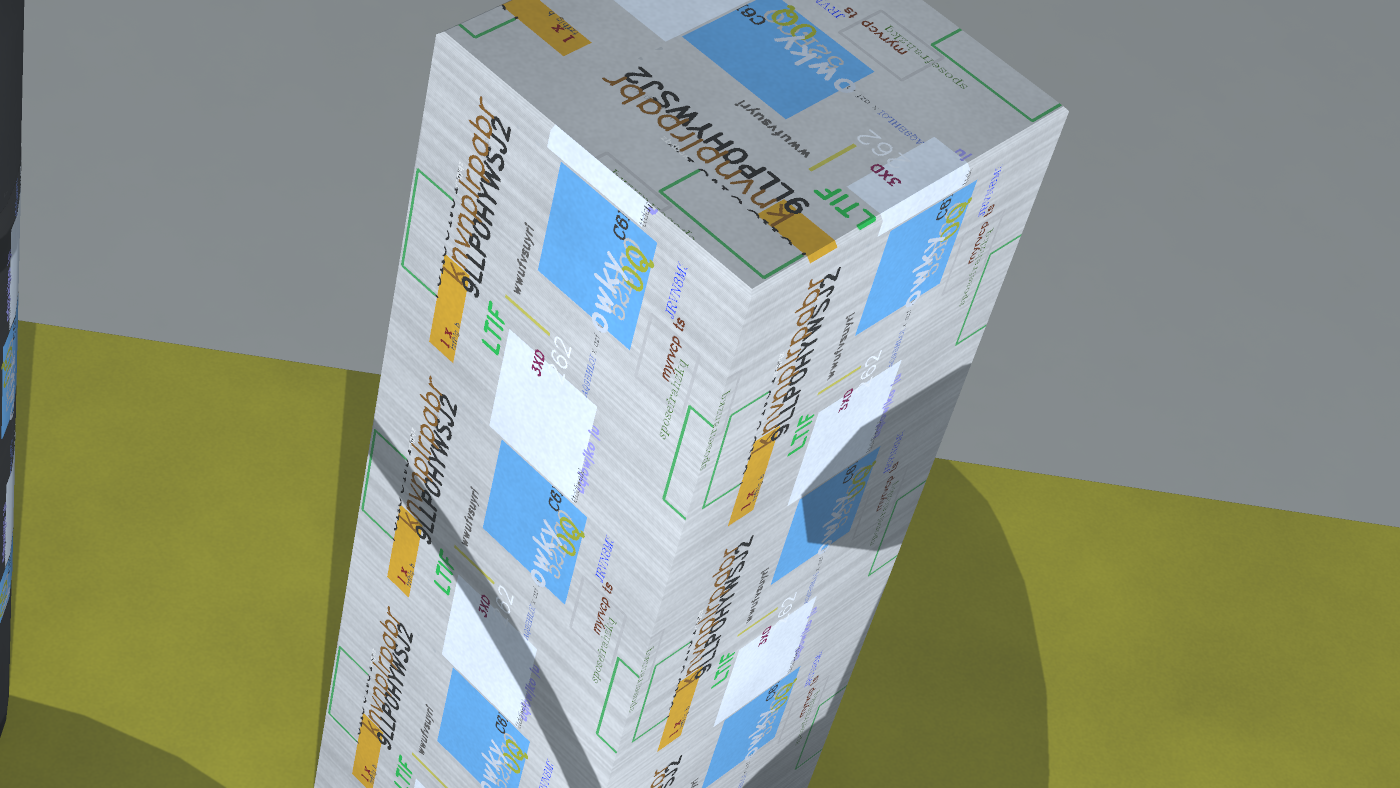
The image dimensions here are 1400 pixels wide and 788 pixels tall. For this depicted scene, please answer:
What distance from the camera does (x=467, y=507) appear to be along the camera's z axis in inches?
18.15

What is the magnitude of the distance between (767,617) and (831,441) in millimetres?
45

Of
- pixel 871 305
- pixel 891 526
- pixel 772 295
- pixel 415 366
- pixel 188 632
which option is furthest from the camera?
pixel 188 632

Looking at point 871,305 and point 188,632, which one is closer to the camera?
point 871,305

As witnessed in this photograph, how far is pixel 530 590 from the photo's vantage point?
458 mm

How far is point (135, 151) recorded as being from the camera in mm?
1661

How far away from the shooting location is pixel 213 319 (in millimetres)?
1578

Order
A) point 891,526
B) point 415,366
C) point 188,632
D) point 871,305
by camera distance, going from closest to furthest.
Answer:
point 871,305, point 415,366, point 891,526, point 188,632

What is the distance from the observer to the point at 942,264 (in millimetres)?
428

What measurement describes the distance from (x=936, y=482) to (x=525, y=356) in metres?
0.23

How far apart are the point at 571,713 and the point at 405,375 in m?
0.07

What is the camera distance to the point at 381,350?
1.59 m

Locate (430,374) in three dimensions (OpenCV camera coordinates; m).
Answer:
(-0.045, -0.003, 0.451)

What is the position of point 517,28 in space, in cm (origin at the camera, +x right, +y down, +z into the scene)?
(-2.8, -5.6, 41.2)

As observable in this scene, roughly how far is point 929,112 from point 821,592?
10.5 centimetres

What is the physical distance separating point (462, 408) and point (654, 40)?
7.3 centimetres

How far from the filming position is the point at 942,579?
2.052ft

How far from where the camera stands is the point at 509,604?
1.525 ft

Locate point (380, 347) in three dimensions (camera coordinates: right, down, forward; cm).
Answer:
(-18.7, -2.7, 158.9)

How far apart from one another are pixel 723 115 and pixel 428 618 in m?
0.12

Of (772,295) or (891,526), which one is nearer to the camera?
(772,295)

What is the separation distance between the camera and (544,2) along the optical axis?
418 millimetres

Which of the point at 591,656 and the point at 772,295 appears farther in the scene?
the point at 591,656
